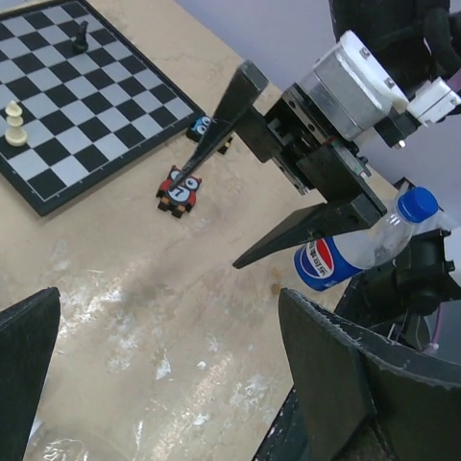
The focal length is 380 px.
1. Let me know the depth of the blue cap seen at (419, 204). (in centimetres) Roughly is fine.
Roughly 33 centimetres.
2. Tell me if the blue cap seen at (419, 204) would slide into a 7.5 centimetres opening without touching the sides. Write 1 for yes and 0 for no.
1
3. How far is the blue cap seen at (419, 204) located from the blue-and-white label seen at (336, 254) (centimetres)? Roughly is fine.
I'd say 10 centimetres.
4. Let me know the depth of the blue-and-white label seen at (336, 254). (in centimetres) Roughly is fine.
It's roughly 41 centimetres from the lens.
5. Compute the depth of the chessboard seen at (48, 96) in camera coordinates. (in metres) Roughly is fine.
It's roughly 0.52 metres from the lens.
